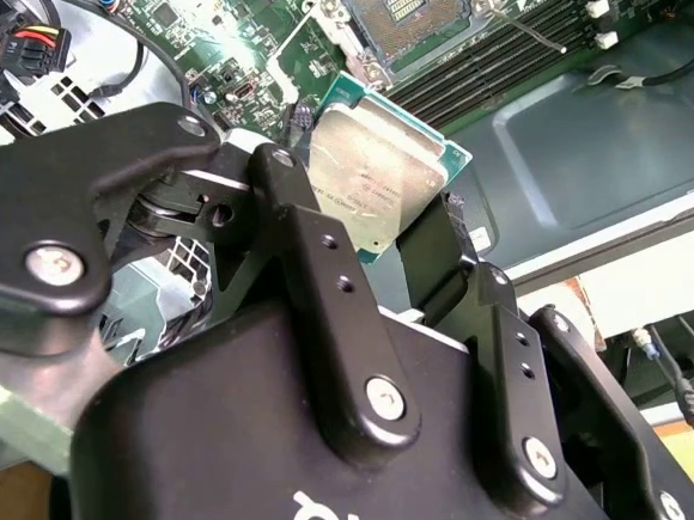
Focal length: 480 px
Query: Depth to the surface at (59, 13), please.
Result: 29.0 cm
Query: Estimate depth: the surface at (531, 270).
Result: 21.2 cm
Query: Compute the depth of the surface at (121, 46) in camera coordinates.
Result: 30.2 cm
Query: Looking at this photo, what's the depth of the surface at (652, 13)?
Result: 27.7 cm
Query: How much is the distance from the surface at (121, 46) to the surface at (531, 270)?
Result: 28.4 cm
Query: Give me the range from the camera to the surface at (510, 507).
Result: 7.2 cm
